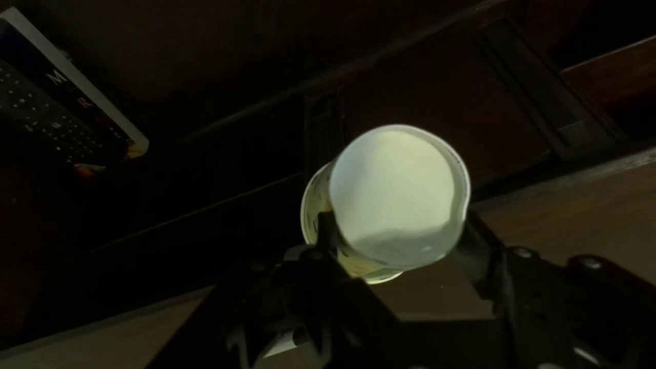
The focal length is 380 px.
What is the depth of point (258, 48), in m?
0.432
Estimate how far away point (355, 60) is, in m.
0.445
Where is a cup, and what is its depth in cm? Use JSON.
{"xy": [392, 186], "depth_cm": 15.4}
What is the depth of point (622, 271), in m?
0.113
